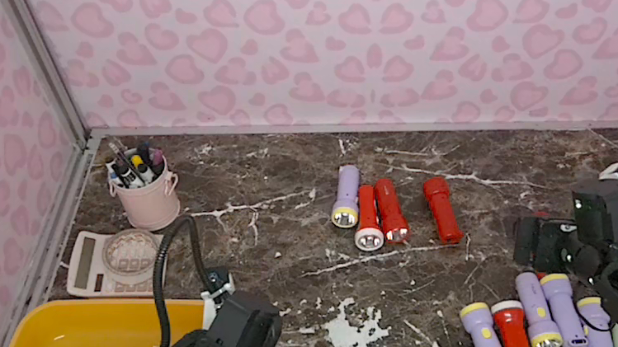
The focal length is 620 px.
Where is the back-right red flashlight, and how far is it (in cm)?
(436, 189), 109.9 cm
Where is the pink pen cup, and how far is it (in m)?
(152, 206), 1.056 m
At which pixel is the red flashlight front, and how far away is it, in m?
(513, 330), 0.929 m
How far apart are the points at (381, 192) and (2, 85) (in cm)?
66.1
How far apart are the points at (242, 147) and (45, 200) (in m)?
0.381
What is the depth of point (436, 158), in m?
1.184
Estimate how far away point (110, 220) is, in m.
1.099
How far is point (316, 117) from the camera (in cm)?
124.9
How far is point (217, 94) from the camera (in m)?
1.205
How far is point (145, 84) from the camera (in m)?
1.187
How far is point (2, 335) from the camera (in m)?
1.011
